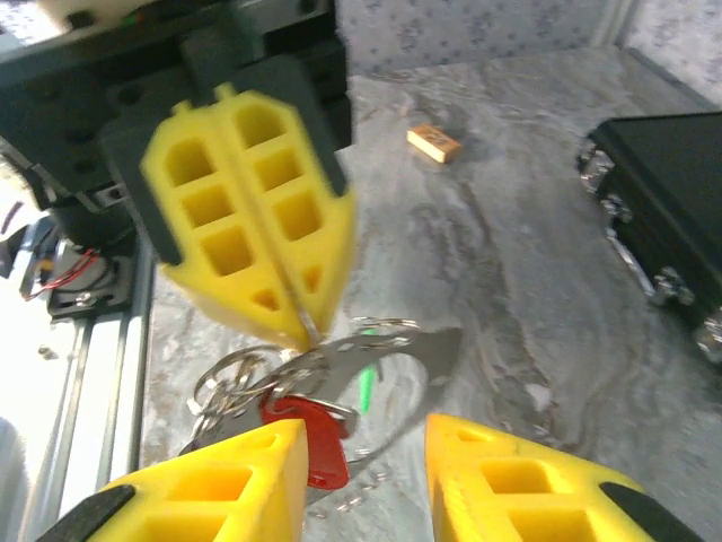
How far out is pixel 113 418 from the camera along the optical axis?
32.4 cm

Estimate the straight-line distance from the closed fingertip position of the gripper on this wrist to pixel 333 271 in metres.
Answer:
0.04

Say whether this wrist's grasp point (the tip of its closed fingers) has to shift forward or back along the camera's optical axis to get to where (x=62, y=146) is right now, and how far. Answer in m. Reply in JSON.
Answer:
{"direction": "forward", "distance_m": 0.027}

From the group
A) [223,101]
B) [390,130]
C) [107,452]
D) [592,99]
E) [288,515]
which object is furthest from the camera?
[592,99]

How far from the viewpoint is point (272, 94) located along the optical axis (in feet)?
0.36

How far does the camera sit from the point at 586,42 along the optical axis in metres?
0.75

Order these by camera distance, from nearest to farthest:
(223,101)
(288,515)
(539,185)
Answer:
(288,515) → (223,101) → (539,185)

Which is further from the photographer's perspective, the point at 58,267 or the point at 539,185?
the point at 539,185

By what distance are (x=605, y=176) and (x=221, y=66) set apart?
1.394ft

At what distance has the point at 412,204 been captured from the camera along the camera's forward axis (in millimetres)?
469

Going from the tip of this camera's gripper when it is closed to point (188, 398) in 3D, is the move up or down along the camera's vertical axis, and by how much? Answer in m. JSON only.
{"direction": "down", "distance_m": 0.061}

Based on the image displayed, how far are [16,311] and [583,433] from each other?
0.48 m

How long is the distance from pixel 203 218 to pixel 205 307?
0.88 inches

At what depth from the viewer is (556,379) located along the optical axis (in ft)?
1.11

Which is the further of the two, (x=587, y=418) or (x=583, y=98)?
(x=583, y=98)

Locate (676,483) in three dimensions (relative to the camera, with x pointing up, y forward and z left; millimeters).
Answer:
(-141, 290, -208)

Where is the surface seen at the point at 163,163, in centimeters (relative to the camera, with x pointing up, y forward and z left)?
(2.5, 10.3, 4.7)

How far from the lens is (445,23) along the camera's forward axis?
67.2 centimetres

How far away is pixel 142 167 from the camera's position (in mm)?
102

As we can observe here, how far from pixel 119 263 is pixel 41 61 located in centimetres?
34.3

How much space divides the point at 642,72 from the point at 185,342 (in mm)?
730

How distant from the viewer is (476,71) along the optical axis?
0.66m

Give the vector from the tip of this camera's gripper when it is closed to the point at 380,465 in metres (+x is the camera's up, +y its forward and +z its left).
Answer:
(-0.097, 0.207, -0.011)

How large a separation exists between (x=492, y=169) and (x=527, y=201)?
6.1cm

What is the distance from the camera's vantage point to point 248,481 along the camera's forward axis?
69 mm

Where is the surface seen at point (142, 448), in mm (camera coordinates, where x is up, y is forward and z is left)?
(-126, 309, 156)

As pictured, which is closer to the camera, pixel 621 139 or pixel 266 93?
pixel 266 93
